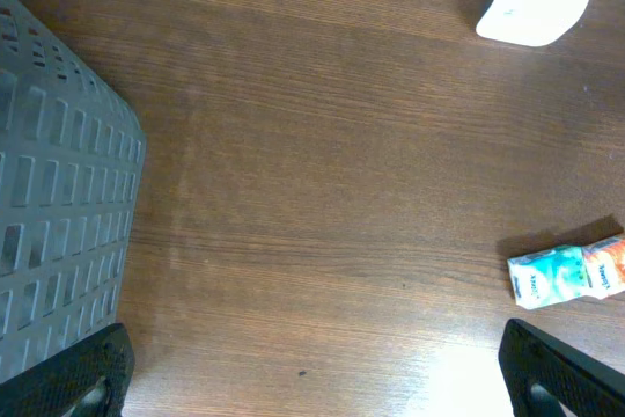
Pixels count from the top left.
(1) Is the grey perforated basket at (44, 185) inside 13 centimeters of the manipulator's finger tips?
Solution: no
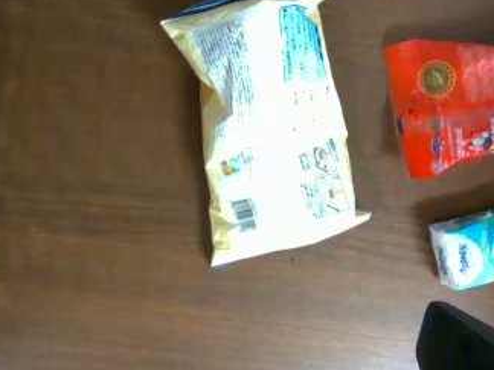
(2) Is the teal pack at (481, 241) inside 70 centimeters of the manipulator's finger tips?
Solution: yes
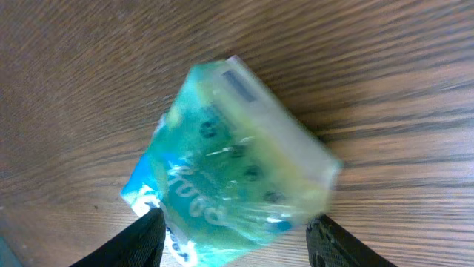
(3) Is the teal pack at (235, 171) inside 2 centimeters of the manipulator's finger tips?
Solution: no
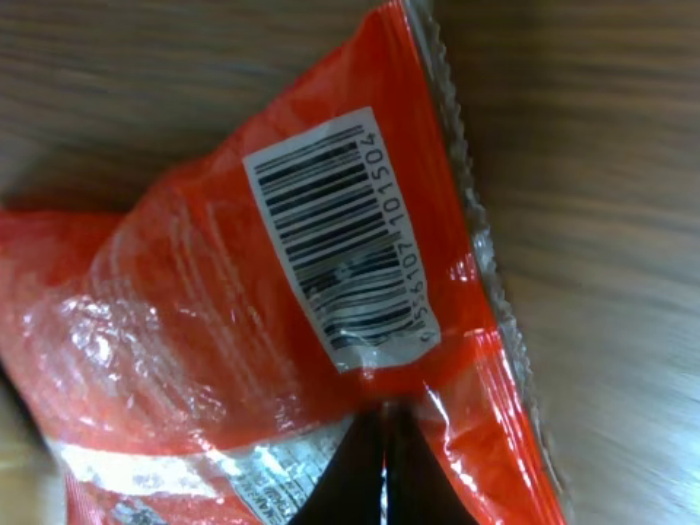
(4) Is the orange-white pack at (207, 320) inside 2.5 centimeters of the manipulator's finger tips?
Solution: no
